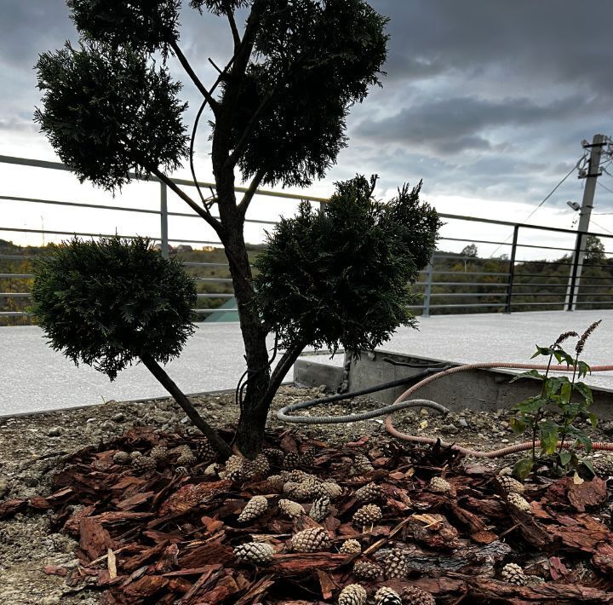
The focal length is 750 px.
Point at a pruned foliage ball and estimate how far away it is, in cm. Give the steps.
Location: (345, 267)
Opposite edges: (270, 327), (428, 204)
Span in pixels = sqrt((428 - 270)**2 + (327 - 204)**2) = 200 px
True span ~ 37.7 cm
Distance from the camera = focal length * true span / span in pixels = 750 * 37.7 / 200 = 141.4 cm
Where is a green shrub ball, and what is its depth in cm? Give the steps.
Location: (113, 302)
Opposite edges: (33, 288), (193, 317)
Span in pixels = sqrt((193 - 33)**2 + (317 - 288)**2) = 163 px
True span ~ 33.4 cm
Distance from the camera = focal length * true span / span in pixels = 750 * 33.4 / 163 = 153.7 cm
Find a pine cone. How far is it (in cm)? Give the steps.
Location: (254, 552)
Opposite edges: (234, 551), (273, 554)
Span in pixels = sqrt((273 - 234)**2 + (554 - 551)**2) = 39 px
True span ~ 6.2 cm
Distance from the camera = focal length * true span / span in pixels = 750 * 6.2 / 39 = 119.2 cm
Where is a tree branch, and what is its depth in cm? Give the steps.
Location: (186, 406)
Opposite edges: (143, 355), (229, 457)
Span in pixels = sqrt((229 - 143)**2 + (457 - 355)**2) = 133 px
True span ~ 28.1 cm
Distance from the camera = focal length * true span / span in pixels = 750 * 28.1 / 133 = 158.5 cm
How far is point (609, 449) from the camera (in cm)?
157.8
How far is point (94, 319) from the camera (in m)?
1.458
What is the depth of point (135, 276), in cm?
154.7
